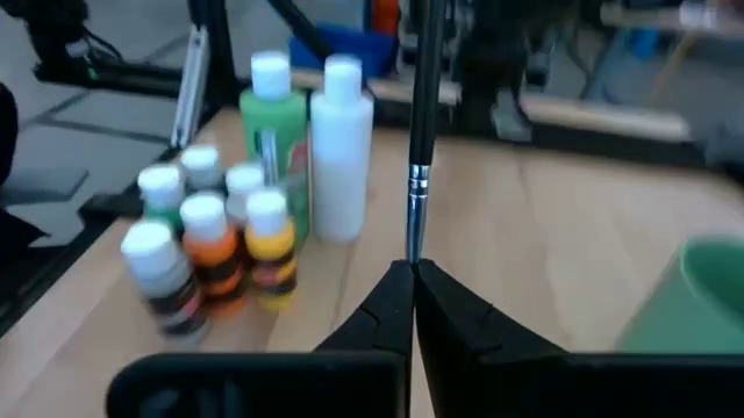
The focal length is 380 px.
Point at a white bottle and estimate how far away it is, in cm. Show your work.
Location: (342, 109)
Endpoints: (312, 148), (370, 148)
Size in the image = 370 - 312 = 58 px
True size ~ 4.6 cm
Distance from the camera = focal length * true size / size in the image = 380 * 4.6 / 58 = 30.1 cm
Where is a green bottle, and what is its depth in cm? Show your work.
Location: (272, 106)
Endpoints: (247, 148), (307, 146)
Size in the image = sqrt((307 - 247)**2 + (148 - 146)**2) = 60 px
True size ~ 4.6 cm
Distance from the camera = focal length * true size / size in the image = 380 * 4.6 / 60 = 29.1 cm
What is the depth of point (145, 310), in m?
0.29
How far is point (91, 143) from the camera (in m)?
1.81
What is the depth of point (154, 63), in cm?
58.4
